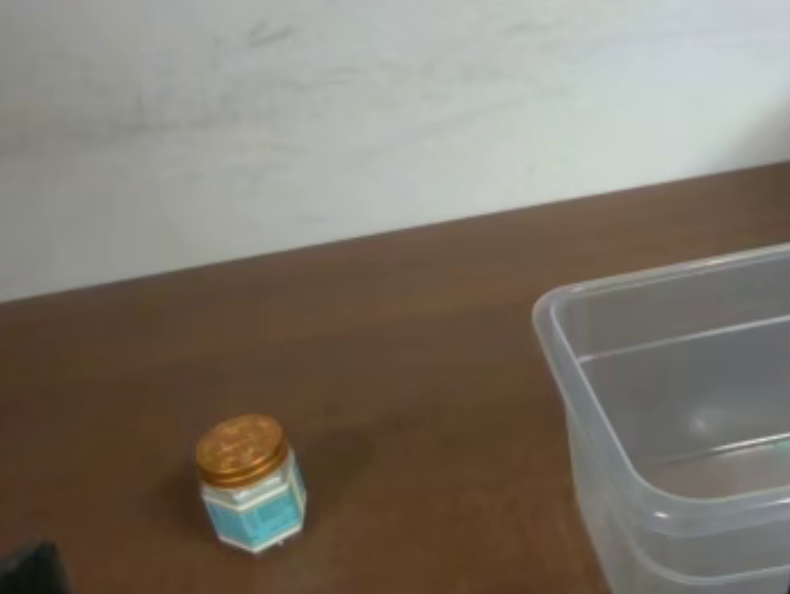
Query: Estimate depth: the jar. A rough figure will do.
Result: Around 32 centimeters.
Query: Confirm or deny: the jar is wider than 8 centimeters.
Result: No.
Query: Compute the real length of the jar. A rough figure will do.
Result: Around 6 centimeters.
